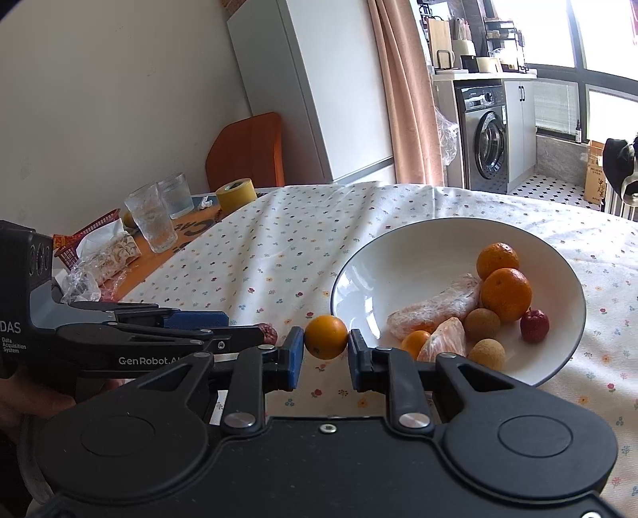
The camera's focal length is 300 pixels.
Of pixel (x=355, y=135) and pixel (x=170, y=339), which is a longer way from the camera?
pixel (x=355, y=135)
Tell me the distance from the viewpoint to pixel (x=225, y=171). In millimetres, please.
1248
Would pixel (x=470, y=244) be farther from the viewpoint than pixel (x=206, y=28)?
No.
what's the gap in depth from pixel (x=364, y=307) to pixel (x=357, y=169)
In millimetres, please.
868
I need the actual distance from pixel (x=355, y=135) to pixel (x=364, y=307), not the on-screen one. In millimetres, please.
961
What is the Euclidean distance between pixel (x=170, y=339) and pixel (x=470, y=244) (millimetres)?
273
